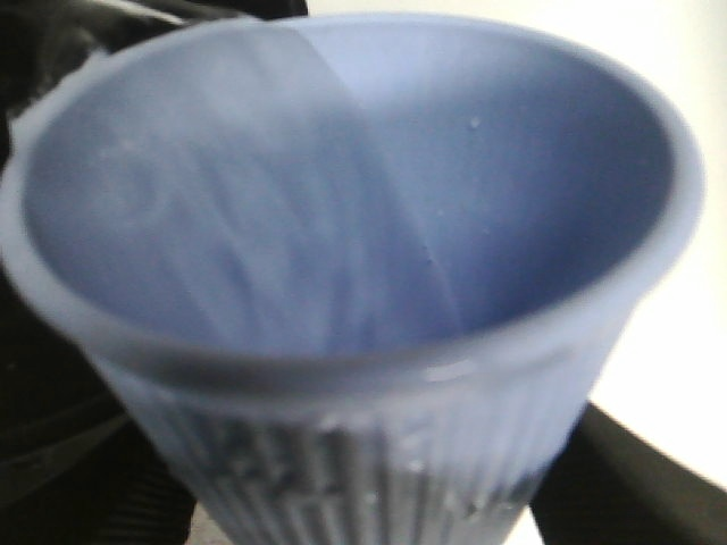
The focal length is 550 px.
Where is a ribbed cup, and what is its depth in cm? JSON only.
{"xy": [353, 261], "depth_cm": 12.8}
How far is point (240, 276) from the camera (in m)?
0.12
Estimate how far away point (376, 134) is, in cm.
11.3
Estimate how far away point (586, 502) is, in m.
0.09
